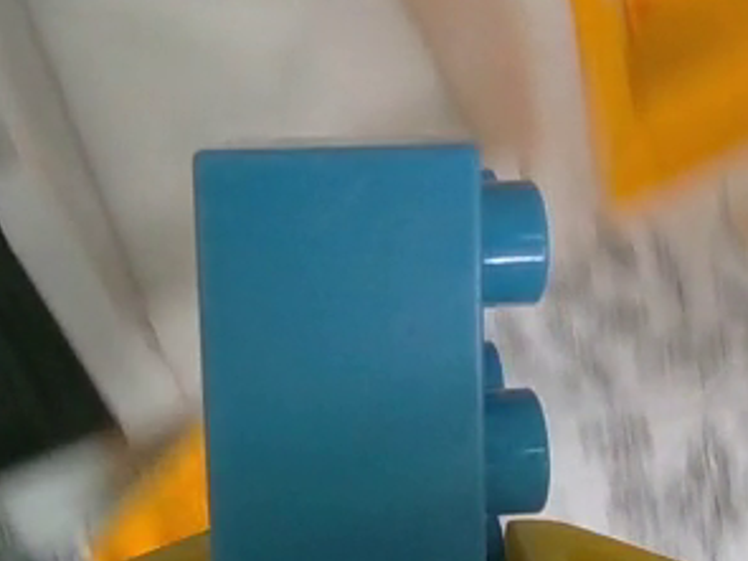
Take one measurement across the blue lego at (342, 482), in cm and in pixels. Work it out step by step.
Actual size ~ 2.7 cm
Edges: (209, 485), (546, 479)
Apparent size = sqrt((546 - 209)**2 + (485 - 479)**2) = 337 px
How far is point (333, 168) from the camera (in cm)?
7.0
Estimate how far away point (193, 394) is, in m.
0.22
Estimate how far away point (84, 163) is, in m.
0.26
